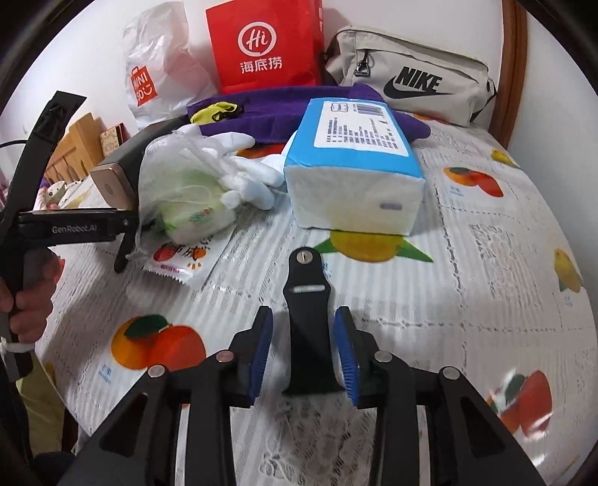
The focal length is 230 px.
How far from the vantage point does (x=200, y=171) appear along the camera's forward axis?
164 mm

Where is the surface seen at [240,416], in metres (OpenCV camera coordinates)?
(-0.032, 0.082, 0.092)

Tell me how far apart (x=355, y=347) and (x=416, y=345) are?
0.191ft

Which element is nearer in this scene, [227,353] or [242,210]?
[227,353]

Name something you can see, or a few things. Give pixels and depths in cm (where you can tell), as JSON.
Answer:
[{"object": "glove bag", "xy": [186, 186], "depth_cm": 15.7}, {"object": "blue tissue pack", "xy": [355, 157], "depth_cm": 12.9}, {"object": "white Miniso bag", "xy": [157, 78]}, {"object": "towel", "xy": [283, 108], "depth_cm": 35.9}, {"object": "red paper bag", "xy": [265, 45]}, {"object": "grey Nike bag", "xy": [407, 75], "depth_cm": 30.1}]

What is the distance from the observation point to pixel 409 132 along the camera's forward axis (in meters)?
0.235

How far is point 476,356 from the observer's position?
98mm

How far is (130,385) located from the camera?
0.098m

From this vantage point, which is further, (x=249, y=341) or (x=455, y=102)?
(x=455, y=102)

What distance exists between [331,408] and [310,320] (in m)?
0.050

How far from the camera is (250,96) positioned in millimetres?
380

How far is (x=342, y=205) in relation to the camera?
0.485 feet

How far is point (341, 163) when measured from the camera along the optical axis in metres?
0.127

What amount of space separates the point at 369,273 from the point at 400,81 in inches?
15.83

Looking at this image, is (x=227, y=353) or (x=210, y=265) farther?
(x=210, y=265)

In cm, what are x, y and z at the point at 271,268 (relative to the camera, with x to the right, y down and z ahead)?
(-2.1, 0.9, 15.0)

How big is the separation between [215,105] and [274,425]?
47.2 cm

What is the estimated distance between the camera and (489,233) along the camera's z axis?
15.6 centimetres
